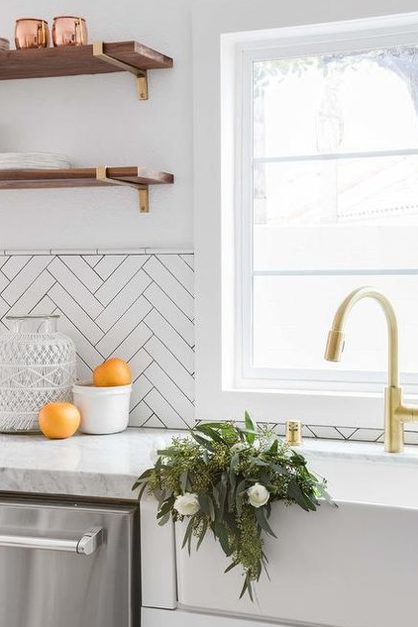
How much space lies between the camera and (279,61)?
2224 mm

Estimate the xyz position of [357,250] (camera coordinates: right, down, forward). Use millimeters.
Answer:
(387, -166, 2186)

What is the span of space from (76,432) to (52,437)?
0.11 m

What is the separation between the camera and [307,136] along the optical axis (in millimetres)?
2221

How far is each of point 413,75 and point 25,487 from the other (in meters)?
1.37

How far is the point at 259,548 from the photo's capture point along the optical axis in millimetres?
1586

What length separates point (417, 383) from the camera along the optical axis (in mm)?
2128

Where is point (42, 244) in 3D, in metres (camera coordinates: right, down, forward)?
(-0.47, -0.20, 2.36)

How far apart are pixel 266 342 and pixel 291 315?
0.33 ft

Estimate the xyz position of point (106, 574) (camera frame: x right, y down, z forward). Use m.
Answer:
(-0.21, 0.53, 1.69)

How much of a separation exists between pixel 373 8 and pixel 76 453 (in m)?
1.28

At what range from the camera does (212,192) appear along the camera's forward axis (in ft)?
7.15

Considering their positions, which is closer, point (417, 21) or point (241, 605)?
point (241, 605)

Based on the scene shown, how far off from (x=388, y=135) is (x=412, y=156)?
0.08 meters

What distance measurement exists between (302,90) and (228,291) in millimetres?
569

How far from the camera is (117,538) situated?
1.69 meters

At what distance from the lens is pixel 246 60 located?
2.24m

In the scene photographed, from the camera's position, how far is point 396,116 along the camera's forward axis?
2134mm

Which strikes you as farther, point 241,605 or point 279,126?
point 279,126

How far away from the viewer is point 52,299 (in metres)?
2.35

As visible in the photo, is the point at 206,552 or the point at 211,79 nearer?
the point at 206,552
